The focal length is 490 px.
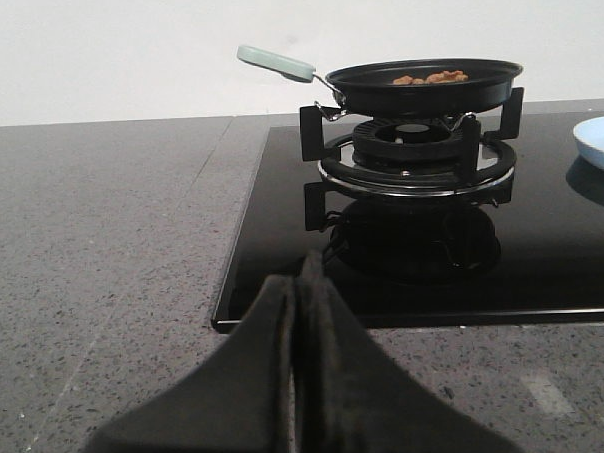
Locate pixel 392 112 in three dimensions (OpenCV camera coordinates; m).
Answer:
(0.068, -0.086, 0.367)

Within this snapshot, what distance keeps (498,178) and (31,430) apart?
356mm

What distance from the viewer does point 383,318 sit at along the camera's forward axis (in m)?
0.254

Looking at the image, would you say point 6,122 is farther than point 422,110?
Yes

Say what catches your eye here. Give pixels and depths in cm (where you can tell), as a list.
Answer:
- pale-green handle (275,63): 37.8 cm
- black frying pan (422,82)

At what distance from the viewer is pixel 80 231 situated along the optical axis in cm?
37.6

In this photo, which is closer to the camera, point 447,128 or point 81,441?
point 81,441

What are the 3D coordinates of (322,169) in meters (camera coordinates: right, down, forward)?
(0.019, -0.052, 0.443)

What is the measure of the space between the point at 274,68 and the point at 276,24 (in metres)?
0.322

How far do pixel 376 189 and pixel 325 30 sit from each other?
1.196ft

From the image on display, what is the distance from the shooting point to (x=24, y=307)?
0.285m

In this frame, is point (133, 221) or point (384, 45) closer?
point (133, 221)

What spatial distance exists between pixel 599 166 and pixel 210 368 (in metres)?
0.420

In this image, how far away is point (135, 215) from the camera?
0.399m

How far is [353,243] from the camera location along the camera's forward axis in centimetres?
32.6

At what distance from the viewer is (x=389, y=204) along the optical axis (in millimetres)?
377

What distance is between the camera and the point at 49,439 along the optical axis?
19.9 centimetres

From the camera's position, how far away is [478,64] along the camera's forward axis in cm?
46.0
